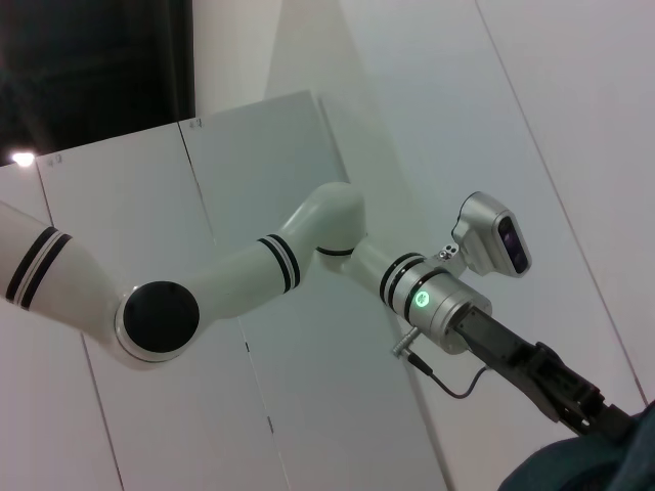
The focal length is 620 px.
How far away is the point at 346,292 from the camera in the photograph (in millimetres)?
1573

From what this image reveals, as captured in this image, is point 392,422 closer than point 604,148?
No

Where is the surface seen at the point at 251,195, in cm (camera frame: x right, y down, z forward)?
(-21.8, -13.7, 161.9)

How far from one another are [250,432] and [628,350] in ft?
3.201

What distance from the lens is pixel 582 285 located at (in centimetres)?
76.7

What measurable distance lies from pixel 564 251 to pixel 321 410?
2.853ft

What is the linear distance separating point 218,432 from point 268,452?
0.417ft

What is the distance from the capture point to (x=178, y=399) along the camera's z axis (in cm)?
147.2

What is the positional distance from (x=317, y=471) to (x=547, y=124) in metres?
1.012

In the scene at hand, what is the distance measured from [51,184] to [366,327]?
87.0cm

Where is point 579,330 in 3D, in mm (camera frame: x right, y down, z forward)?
(312, 105, 795)

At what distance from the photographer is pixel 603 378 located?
2.536 feet

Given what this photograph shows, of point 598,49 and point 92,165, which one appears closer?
point 598,49

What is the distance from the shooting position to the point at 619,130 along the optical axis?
2.136ft

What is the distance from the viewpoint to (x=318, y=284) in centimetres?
157.3

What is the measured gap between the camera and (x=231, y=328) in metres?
1.527

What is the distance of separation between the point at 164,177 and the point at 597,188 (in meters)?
1.174

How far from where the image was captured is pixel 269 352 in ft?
4.990

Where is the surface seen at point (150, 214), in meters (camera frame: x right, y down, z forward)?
(-0.466, -0.086, 1.579)

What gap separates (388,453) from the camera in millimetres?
1478

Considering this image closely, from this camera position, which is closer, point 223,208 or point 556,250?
point 556,250
